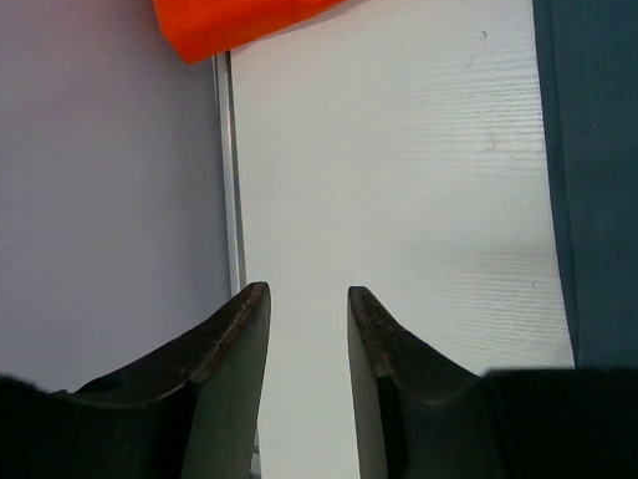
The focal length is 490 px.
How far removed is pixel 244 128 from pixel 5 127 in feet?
0.530

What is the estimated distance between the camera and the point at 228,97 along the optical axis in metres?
0.393

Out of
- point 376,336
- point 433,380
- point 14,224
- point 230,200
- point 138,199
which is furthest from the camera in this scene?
point 230,200

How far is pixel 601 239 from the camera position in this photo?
0.269 meters

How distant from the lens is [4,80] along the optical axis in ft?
0.973

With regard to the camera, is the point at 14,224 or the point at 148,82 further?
the point at 148,82

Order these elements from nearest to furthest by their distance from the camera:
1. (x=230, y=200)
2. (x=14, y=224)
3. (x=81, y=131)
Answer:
1. (x=14, y=224)
2. (x=81, y=131)
3. (x=230, y=200)

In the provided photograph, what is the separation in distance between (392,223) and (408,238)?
0.015m

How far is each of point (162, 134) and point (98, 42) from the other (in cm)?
8.1

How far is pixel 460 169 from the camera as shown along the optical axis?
30.7 cm

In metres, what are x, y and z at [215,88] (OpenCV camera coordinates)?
(-0.085, -0.124, 0.399)

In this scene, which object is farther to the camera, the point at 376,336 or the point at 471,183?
the point at 471,183

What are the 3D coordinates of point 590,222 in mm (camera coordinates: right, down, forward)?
(153, -10, 271)

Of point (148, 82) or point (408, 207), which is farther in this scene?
point (148, 82)

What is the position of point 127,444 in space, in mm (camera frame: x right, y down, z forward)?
(-20, 21, 50)

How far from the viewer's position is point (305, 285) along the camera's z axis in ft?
1.250

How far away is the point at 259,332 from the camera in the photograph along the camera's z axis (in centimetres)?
12.3

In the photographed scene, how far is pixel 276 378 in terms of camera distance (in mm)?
410

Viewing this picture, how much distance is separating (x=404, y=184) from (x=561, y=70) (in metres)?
0.114

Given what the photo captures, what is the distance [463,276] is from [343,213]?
9.5cm

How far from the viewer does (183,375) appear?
79 mm

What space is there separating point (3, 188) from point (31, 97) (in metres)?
0.062

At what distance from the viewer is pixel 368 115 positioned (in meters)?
0.332
